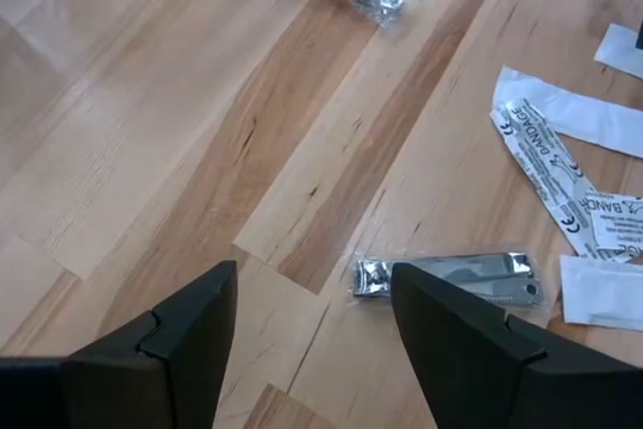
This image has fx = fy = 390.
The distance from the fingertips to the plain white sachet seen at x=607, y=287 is 14 centimetres.
